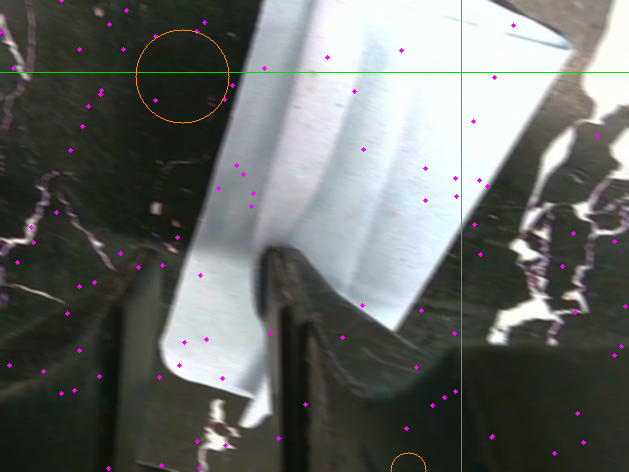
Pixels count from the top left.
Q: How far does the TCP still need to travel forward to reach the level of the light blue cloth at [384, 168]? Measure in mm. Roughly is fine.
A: 14
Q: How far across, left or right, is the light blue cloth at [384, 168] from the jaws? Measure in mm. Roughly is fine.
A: 42 to the right
